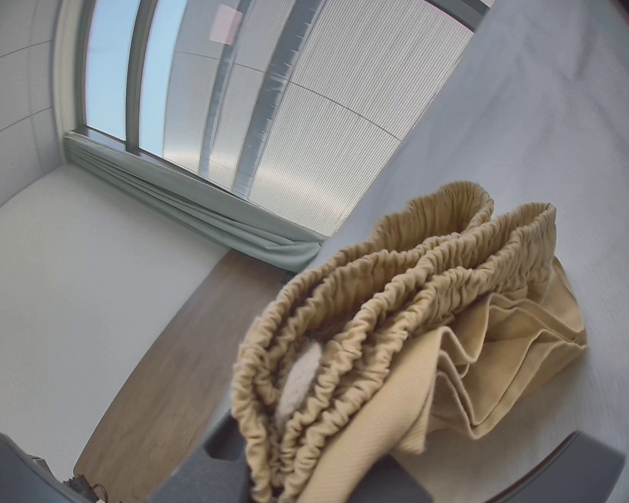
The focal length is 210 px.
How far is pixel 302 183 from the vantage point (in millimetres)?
1075

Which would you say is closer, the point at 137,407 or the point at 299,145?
the point at 137,407

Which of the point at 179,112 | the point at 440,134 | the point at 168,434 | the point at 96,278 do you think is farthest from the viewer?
the point at 179,112

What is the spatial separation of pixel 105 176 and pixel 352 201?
5.895ft

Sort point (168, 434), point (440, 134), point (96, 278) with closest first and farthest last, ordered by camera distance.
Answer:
point (440, 134) < point (168, 434) < point (96, 278)

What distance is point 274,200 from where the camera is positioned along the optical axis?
3.811 ft

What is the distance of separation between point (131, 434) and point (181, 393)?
0.911ft

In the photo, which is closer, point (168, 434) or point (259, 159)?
point (168, 434)

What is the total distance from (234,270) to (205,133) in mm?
835

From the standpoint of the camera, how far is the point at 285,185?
1.104 metres

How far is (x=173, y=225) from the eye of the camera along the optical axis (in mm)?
1253

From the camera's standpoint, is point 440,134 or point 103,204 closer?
point 440,134

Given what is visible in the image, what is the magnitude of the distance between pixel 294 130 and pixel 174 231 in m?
0.990

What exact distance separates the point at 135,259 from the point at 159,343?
1.865 feet

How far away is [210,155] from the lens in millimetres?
1088

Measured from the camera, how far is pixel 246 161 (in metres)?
1.081

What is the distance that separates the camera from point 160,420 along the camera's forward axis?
52.0 centimetres

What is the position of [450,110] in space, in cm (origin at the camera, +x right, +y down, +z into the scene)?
(34.0, -34.8, 42.2)

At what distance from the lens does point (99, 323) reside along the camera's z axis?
25.64 inches

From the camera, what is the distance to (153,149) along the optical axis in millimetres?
1176

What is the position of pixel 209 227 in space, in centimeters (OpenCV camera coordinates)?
(-62.0, -15.1, 115.8)

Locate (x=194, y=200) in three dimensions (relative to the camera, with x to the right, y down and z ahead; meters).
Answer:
(-0.696, -0.315, 1.102)

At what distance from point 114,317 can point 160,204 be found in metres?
0.775
